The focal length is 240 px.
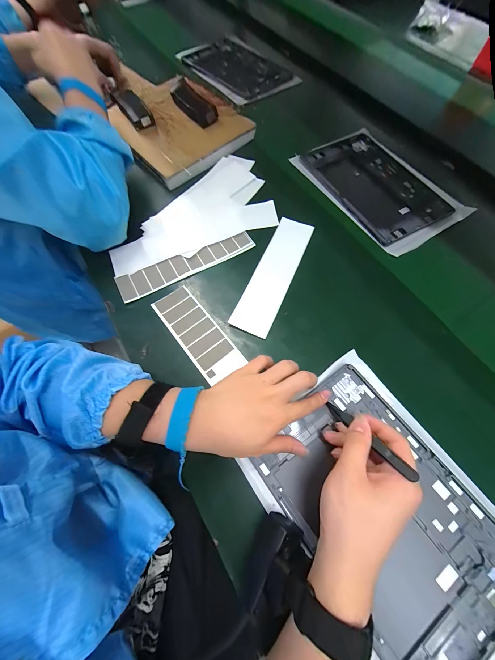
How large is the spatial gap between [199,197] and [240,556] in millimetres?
515

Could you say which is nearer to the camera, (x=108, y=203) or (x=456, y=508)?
(x=456, y=508)

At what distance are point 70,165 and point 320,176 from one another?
1.269ft

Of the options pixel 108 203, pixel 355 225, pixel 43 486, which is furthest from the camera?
pixel 355 225

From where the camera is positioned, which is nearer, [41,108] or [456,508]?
[456,508]

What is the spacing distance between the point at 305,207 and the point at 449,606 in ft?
1.67

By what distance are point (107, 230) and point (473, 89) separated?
100.2 centimetres

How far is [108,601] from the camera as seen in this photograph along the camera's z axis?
18.9 centimetres

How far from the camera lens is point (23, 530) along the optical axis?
15.6 cm

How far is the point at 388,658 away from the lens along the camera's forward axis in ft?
0.68

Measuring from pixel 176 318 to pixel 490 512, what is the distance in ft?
1.38

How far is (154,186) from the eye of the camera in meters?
0.43

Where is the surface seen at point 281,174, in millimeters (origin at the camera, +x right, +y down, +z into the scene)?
(63, -285, 435)

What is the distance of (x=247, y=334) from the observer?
1.080 feet

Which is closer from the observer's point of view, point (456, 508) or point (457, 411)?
point (456, 508)

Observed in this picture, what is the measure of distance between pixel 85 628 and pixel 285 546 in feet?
0.52

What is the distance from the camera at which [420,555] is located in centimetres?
23.7

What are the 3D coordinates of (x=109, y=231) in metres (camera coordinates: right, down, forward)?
(-0.198, -0.141, 0.341)

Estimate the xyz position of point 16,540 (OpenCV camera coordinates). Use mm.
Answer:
(-146, 133, 150)

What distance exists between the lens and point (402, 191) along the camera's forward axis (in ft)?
1.42

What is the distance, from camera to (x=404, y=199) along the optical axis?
429 mm

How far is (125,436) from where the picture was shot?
231 mm

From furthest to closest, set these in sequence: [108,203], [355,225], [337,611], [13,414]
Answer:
[355,225] → [108,203] → [13,414] → [337,611]
